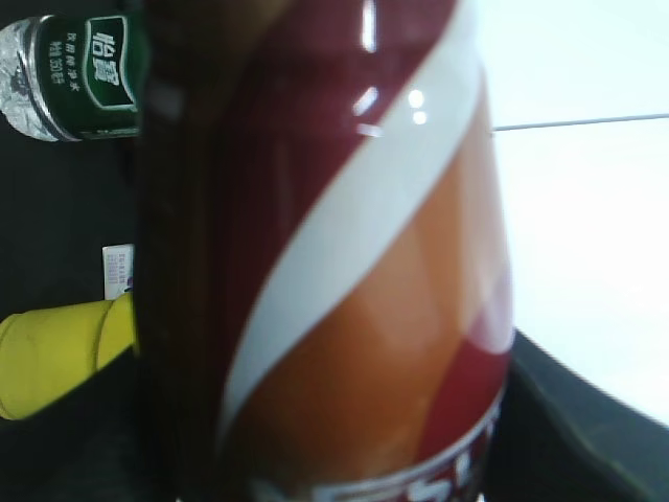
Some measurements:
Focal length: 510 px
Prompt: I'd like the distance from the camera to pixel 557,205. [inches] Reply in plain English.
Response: Pixel 557,205 appears at a camera distance of 16 inches.

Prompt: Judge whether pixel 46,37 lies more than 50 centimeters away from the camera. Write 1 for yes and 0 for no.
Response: 0

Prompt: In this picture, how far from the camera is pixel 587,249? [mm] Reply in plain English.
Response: The depth of pixel 587,249 is 419 millimeters.

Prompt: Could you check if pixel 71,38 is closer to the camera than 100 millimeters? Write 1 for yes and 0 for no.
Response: 0

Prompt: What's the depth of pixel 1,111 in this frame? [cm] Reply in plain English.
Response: The camera is separated from pixel 1,111 by 22 centimeters.

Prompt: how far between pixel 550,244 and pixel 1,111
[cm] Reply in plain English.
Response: The actual distance between pixel 550,244 and pixel 1,111 is close to 38 centimeters.

